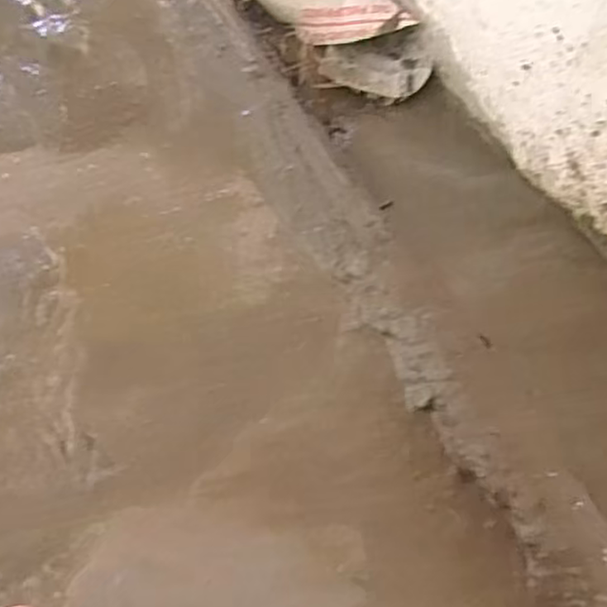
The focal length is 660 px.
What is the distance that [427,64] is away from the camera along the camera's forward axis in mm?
872

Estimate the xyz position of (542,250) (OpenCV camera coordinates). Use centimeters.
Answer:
(25.1, -5.5, 69.7)

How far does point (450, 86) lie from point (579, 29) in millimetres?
235

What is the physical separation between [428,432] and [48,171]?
50.2cm

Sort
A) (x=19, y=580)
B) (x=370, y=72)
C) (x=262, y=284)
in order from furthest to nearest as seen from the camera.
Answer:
(x=370, y=72) → (x=262, y=284) → (x=19, y=580)

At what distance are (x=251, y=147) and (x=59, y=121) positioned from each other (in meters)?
0.237

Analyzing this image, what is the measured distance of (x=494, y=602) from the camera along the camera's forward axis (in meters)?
0.531

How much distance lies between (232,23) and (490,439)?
1.956ft

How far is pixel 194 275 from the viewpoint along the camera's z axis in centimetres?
67.8

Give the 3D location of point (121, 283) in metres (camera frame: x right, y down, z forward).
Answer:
(-0.183, -0.021, 0.667)

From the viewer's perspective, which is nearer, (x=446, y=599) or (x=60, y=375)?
(x=446, y=599)

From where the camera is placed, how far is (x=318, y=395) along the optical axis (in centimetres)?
61.3

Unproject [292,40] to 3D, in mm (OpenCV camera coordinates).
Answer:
(-16, -370, 924)

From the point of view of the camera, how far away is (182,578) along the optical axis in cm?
53.2

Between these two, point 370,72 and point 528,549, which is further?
point 370,72

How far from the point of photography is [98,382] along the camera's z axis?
613mm

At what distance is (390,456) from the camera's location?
23.01 inches

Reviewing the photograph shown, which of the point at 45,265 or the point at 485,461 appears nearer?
the point at 485,461

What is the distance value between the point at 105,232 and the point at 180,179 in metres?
0.104

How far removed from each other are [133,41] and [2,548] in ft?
2.008

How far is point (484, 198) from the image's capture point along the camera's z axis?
739 mm

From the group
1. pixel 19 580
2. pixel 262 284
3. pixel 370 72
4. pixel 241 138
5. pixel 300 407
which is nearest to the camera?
pixel 19 580

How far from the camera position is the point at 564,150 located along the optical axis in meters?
0.706
